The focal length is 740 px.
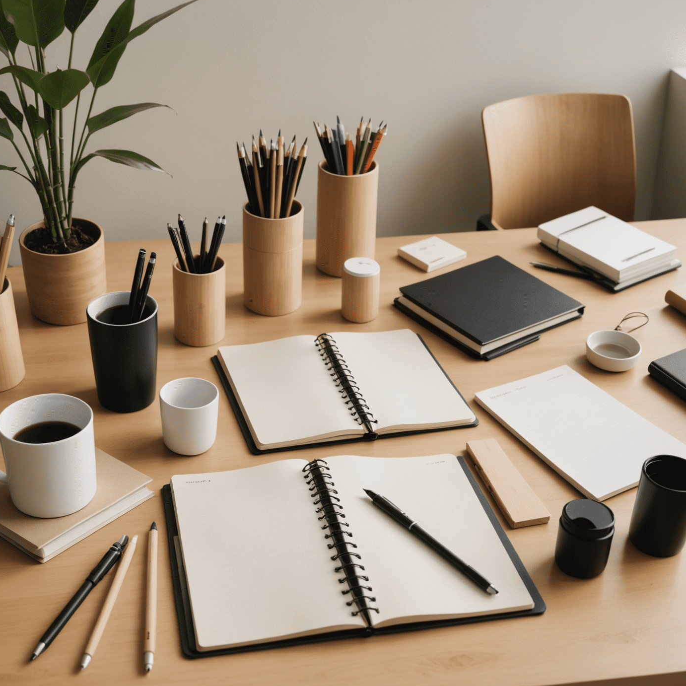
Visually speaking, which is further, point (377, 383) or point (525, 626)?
point (377, 383)

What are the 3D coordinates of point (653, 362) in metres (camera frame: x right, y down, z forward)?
(0.49, 0.03, 1.19)

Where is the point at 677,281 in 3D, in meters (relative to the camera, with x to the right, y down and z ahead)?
(0.66, -0.12, 1.47)

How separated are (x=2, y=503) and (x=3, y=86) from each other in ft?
4.35

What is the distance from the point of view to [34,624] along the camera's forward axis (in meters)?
0.77

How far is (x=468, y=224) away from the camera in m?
2.37

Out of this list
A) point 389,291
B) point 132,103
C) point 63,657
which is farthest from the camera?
point 132,103

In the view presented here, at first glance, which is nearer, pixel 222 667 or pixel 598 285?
pixel 222 667

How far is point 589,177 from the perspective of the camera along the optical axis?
2146 millimetres

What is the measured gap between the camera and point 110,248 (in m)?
1.53

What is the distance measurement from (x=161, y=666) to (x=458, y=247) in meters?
1.08

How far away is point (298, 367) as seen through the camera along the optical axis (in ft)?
3.88

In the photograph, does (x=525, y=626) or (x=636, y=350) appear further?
(x=636, y=350)

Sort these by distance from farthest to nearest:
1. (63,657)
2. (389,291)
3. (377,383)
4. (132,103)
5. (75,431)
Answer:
(132,103), (389,291), (377,383), (75,431), (63,657)

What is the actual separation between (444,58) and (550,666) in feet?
5.62

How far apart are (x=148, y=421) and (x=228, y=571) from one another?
12.3 inches

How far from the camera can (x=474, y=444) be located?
1.03m

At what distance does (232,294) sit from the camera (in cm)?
140

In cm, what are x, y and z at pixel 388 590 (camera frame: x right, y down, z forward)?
(5, 27, 81)

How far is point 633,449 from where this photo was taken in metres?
1.04

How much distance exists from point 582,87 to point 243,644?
1.96 metres

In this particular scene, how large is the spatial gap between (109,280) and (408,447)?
709mm

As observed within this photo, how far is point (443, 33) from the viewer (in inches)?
79.5
